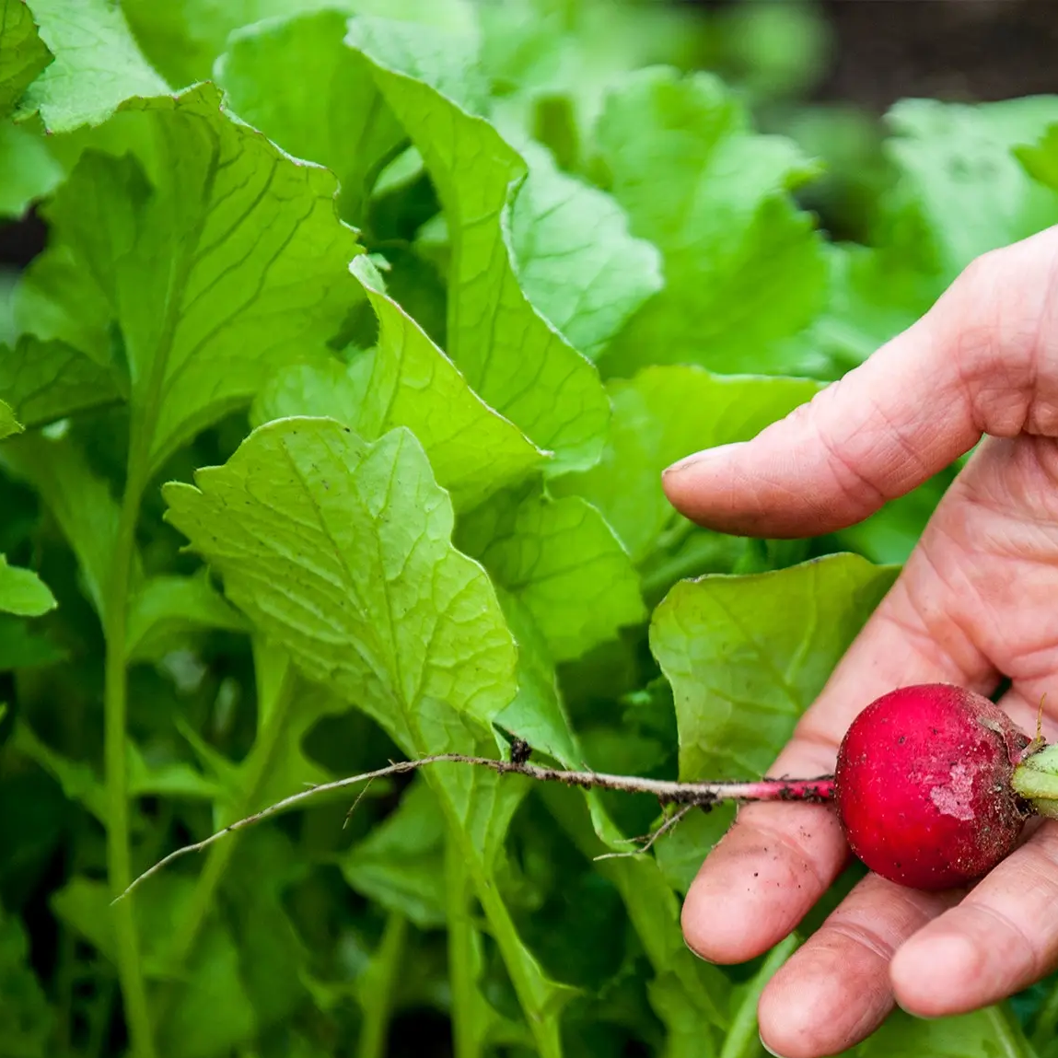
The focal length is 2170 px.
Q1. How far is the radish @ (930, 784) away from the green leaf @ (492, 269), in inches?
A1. 4.3 in

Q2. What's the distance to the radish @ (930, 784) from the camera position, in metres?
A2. 0.343 m

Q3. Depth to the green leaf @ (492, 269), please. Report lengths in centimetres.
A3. 35.3 cm

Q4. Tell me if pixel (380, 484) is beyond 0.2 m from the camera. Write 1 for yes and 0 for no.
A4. 1

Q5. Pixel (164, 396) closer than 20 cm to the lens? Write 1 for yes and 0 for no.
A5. 0

